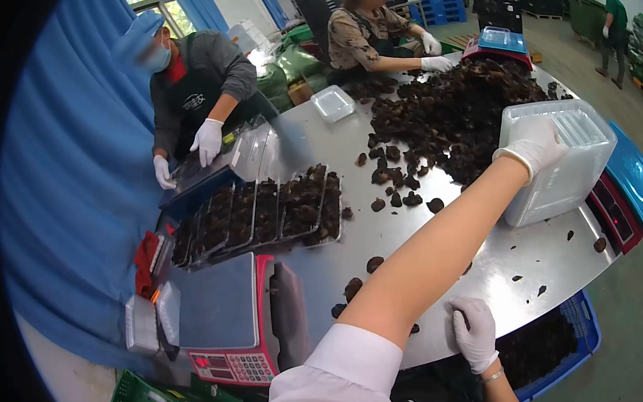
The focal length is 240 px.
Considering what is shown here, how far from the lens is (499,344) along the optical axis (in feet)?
2.336

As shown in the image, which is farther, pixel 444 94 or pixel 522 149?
pixel 444 94

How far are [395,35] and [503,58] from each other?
55.9cm

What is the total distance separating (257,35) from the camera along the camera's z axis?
8.739 feet

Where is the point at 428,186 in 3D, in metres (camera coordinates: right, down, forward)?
(0.258, -0.036, 0.523)

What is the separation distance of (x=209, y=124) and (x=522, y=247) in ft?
3.221

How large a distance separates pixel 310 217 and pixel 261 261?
0.526 feet

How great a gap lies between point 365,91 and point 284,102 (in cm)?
151.9

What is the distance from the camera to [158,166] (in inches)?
32.41

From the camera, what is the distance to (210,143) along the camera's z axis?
75.3cm

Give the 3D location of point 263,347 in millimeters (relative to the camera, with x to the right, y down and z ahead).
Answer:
(-130, 297, 407)

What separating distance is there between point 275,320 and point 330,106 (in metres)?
0.787

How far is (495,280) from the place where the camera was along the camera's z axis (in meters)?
0.336

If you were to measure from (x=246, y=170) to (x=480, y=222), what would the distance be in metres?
0.774

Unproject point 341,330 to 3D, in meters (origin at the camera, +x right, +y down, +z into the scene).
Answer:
(0.014, 0.110, 0.177)

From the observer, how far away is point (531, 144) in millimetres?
178

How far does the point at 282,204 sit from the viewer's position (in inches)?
25.66

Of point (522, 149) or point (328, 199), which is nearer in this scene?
point (522, 149)

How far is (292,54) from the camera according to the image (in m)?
2.484

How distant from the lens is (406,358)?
0.341 m
